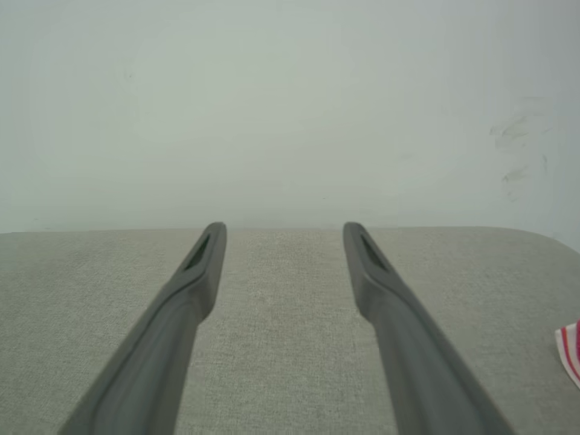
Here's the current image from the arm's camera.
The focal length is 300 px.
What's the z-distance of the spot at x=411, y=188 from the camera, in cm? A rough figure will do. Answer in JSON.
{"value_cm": 62}
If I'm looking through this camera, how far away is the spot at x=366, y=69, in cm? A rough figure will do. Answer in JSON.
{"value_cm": 53}
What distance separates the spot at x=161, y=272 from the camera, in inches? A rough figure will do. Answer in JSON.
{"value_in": 14}
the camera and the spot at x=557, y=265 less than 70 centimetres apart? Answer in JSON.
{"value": true}
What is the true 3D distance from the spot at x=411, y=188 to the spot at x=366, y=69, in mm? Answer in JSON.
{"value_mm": 251}
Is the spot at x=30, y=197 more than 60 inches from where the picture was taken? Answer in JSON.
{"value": false}
